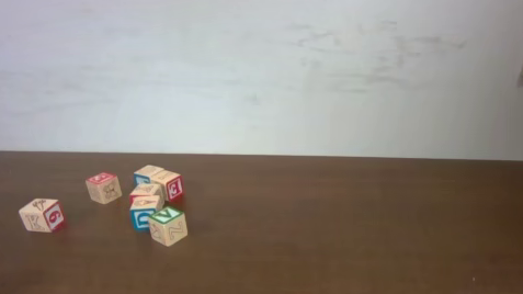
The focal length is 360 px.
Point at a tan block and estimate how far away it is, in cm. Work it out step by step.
Location: (102, 184)
Edge pixels: (90, 193), (118, 182)
Size in pixels = √((118 - 90)² + (193 - 182)²) = 30 px
True size ≈ 3.9 cm
Distance = focal length × true size / size in pixels = 360 × 3.9 / 30 = 46.8 cm
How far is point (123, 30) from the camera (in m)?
0.542
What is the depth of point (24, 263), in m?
0.378
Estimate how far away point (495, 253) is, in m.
0.396
